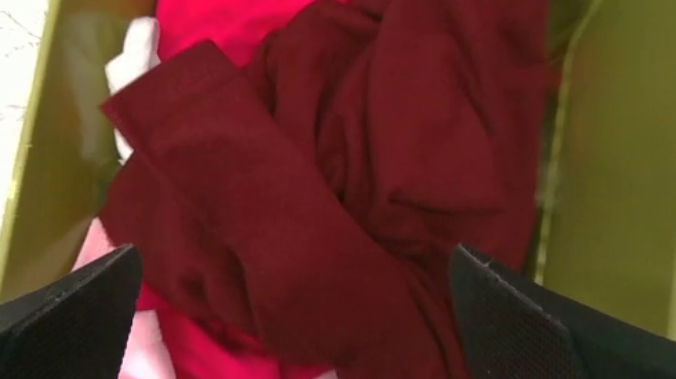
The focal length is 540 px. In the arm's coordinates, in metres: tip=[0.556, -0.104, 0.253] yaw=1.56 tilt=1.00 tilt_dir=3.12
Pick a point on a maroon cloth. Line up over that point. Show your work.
Maroon cloth: pixel (295, 196)
Where the gripper would land: (294, 257)
Offset right in the picture ≈ 0.001 m
Offset up in the picture ≈ 0.025 m
Picture right, in the arm's axes = (cos(yaw), sin(yaw)) = (cos(1.56), sin(1.56)) = (0.011, 1.000)
Picture up, in the arm's axes = (-sin(yaw), cos(yaw)) = (-1.000, 0.011)
Move = offset right · picture right + offset up · picture up = 0.001 · (0.011, 1.000) + 0.025 · (-1.000, 0.011) = (-0.025, 0.001) m
New position = tip + move = (0.556, -0.104) + (-0.025, 0.001) = (0.531, -0.103) m
Distance to move = √((-0.025)² + 0.001²) = 0.025 m
Lined up already (within 0.02 m)? 0.025 ≥ 0.02, so no
